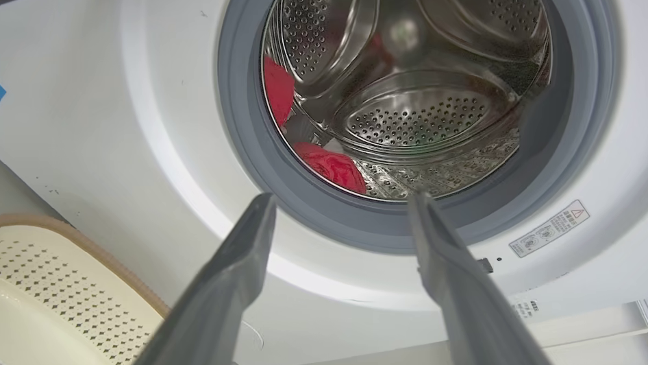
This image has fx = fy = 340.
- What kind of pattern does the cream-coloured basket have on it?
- Rows of small holes
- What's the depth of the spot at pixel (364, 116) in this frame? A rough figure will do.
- 73 centimeters
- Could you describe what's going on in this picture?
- A gripper with two grey fingers is facing the round opening of a white front-loading washing machine. Some red fabric lies inside the shiny metal drum, and a cream basket with a tan rim sits at the lower left.
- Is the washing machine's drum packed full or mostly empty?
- The drum is mostly empty.
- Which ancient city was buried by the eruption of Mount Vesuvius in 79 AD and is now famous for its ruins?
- Pompeii
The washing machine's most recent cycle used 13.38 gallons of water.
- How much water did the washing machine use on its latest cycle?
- 13.38 gallons
